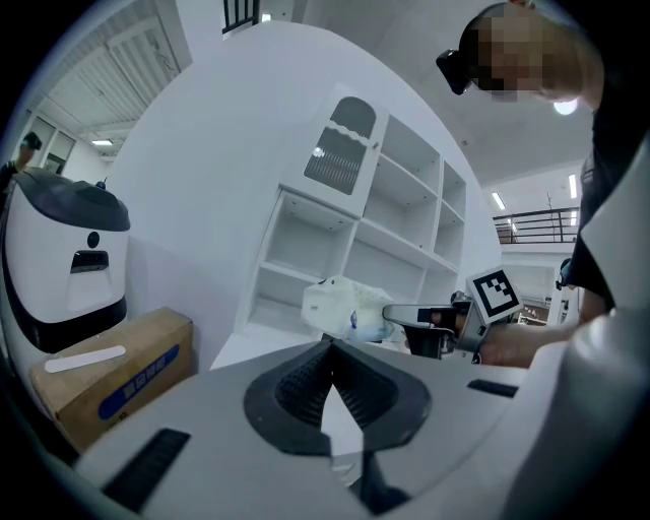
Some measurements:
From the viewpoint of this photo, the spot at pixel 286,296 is 70 cm away.
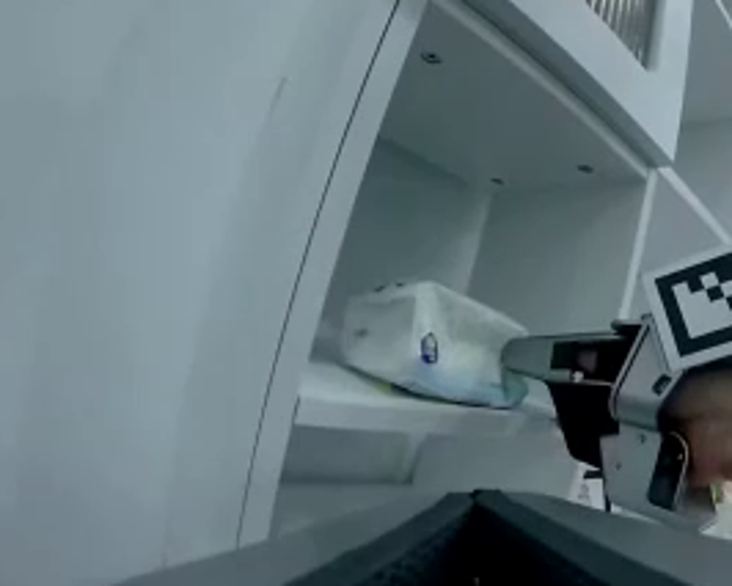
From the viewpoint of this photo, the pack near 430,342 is 26 cm away.
